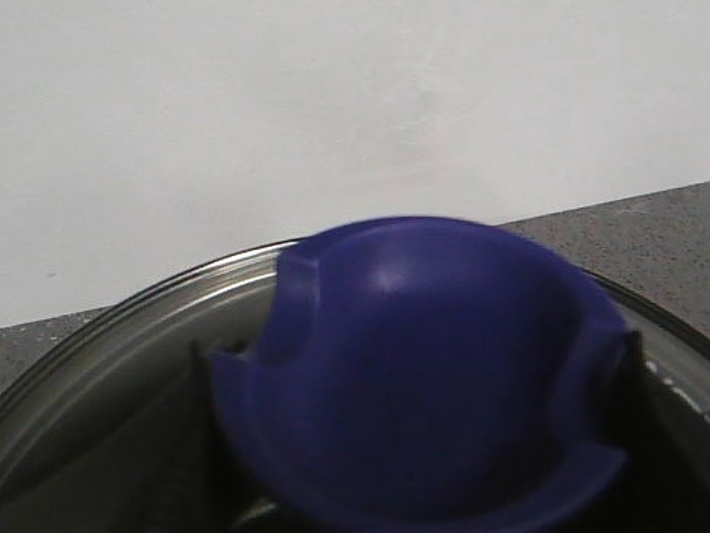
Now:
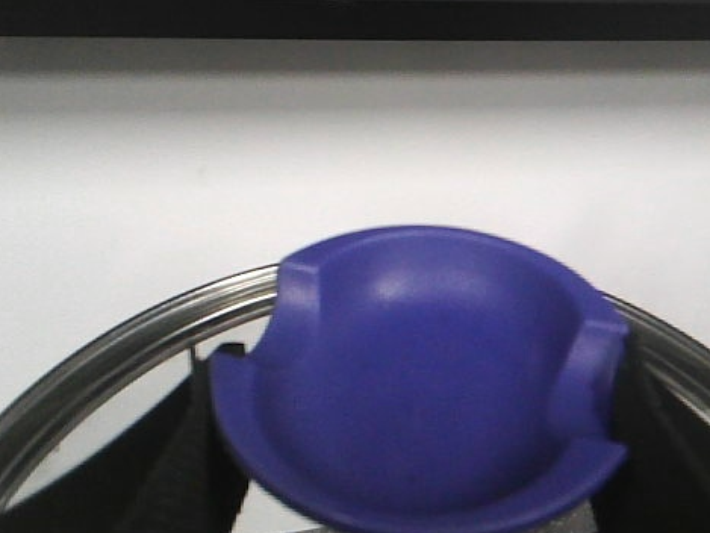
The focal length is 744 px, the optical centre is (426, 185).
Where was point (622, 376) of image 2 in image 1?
on the gripper
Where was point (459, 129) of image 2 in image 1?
out of view
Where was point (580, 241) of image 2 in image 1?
out of view
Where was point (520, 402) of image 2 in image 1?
moved
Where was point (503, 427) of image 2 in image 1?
moved
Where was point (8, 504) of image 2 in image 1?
on the gripper
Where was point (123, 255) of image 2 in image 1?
out of view
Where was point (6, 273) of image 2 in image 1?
out of view
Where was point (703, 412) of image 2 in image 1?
on the gripper
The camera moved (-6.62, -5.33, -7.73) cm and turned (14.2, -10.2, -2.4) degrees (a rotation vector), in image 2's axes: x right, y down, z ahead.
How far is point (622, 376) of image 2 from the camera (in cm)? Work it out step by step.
Match in image 1: it moves with the camera, so can't triangulate
Estimated depth: about 10.9 cm
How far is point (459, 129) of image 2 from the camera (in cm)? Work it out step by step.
Match in image 1: out of view, so can't triangulate
Estimated depth: about 39.6 cm
